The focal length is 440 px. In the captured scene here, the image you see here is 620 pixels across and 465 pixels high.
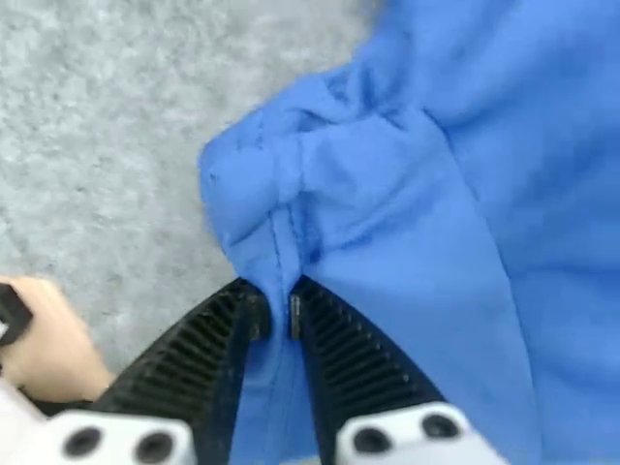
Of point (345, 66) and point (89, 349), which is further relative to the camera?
point (89, 349)

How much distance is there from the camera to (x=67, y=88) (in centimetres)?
10.1

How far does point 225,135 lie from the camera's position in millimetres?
105

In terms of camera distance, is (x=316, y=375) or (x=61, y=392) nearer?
(x=316, y=375)

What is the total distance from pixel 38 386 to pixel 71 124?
95mm

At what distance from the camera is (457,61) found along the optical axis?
0.096 metres

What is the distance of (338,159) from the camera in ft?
0.347

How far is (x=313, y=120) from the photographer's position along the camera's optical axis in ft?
0.339

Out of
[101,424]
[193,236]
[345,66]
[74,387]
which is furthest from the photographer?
[74,387]

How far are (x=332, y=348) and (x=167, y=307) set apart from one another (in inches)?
2.21

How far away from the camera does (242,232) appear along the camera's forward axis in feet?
0.371

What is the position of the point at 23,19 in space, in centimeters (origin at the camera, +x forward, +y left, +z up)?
(9.5, 6.1, 4.5)

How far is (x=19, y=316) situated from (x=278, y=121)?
0.099 metres

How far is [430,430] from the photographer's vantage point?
0.078 m

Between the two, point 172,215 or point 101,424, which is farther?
point 172,215

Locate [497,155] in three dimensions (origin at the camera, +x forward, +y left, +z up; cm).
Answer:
(10.8, -4.7, 1.7)

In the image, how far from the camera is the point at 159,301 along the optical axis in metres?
0.128

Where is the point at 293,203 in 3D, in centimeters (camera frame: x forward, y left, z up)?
(11.0, 0.3, 0.6)

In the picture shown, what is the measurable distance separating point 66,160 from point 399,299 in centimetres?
9.4

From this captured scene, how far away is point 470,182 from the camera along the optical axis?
4.36 inches

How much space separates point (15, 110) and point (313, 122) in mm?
70

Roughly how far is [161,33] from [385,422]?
0.090 meters

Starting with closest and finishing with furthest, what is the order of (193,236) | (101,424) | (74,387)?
(101,424) < (193,236) < (74,387)
